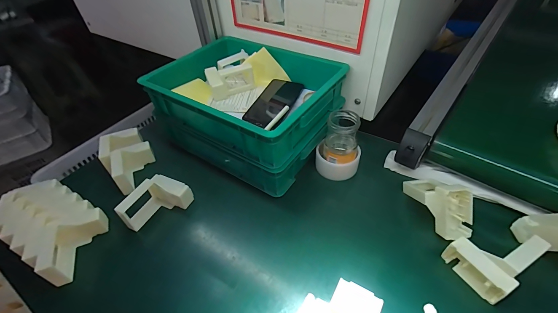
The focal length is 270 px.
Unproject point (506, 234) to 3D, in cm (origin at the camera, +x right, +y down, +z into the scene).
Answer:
(35.2, 12.0, 41.5)

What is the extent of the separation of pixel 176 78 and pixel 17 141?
3.956 feet

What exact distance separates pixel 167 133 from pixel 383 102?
48.3 cm

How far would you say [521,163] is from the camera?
0.457m

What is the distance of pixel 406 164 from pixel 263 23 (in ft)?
1.380

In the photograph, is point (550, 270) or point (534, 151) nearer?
point (550, 270)

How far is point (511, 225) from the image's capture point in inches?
16.49

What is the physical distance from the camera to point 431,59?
72.9 centimetres

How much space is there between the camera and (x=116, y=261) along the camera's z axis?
0.429 m

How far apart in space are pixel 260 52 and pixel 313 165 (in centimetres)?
27.8

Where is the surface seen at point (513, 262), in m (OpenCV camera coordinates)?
(0.297, 0.135, 0.339)

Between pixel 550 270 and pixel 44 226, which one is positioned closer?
pixel 550 270

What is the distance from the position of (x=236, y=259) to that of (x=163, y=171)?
28.7 centimetres

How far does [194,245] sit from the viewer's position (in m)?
0.433

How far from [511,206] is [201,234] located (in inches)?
20.17

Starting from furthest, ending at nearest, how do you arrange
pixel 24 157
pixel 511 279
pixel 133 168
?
pixel 24 157 → pixel 133 168 → pixel 511 279

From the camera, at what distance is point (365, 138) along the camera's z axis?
1.901 ft

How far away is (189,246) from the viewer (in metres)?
0.434

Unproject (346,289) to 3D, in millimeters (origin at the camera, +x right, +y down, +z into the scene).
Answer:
(63, 124, 250)

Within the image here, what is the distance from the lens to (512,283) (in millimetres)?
334

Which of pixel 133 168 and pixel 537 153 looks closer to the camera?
pixel 537 153

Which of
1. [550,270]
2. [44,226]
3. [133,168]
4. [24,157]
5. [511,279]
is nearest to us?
[511,279]

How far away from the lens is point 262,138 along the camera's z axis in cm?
40.3
